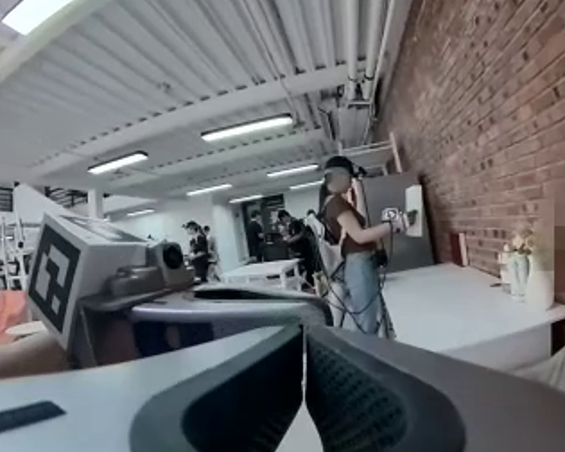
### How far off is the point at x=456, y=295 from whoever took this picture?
1.3 metres.

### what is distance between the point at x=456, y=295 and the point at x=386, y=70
1.9 metres.

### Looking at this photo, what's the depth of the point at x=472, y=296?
1.2 metres.

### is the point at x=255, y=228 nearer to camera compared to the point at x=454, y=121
No.

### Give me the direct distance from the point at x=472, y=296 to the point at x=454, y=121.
1.0 metres.

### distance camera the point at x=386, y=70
2.1 metres.

